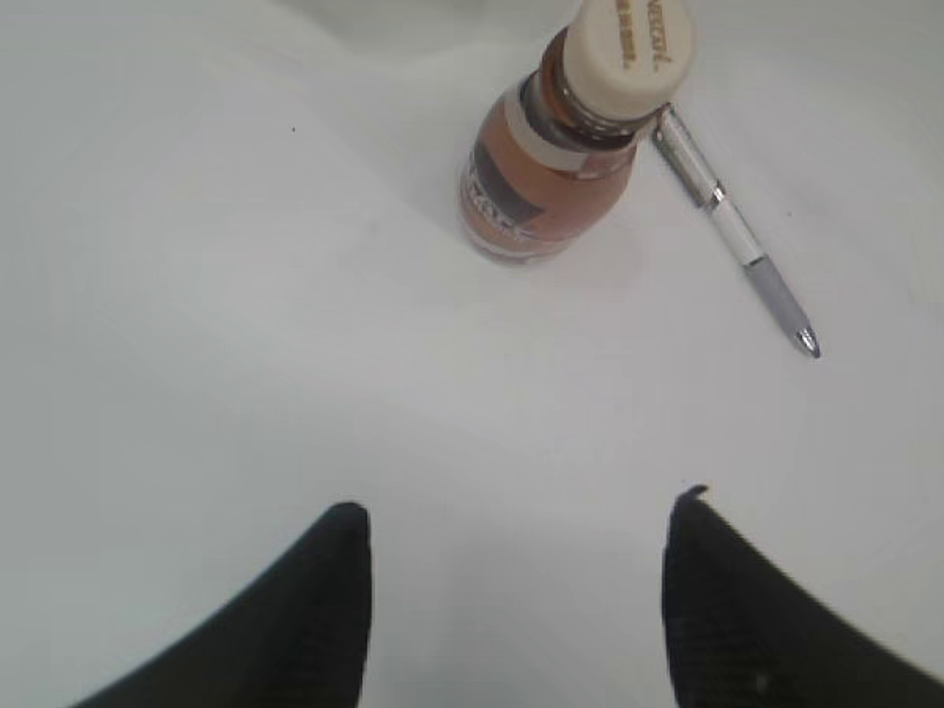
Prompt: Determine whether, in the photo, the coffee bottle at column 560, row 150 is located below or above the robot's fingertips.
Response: above

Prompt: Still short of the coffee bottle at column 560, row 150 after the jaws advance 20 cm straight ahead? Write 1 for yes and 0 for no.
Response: 0

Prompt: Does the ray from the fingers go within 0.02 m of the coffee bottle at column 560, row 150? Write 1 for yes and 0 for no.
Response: 0

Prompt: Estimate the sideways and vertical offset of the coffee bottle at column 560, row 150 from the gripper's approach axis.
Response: right: 1.3 cm, then up: 4.5 cm

